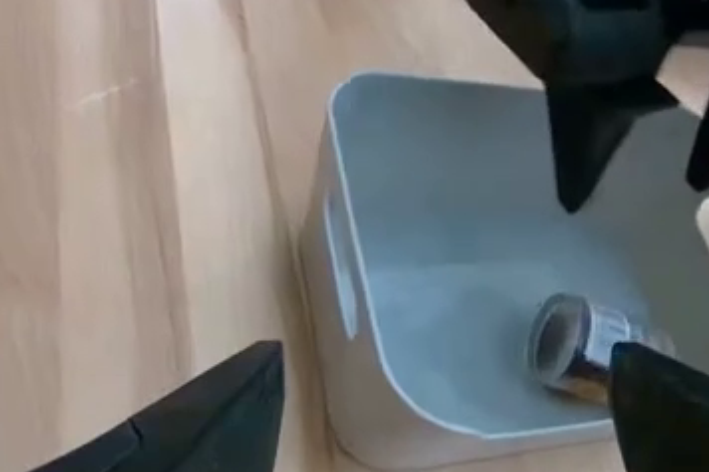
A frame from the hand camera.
(1) If the hand keeps moving straight where it points, how far until the fingertips are level with the grey bin at (447, 243)? Tell me briefly.
Solution: The approach depth from the fingertips to the grey bin at (447, 243) is about 204 mm.
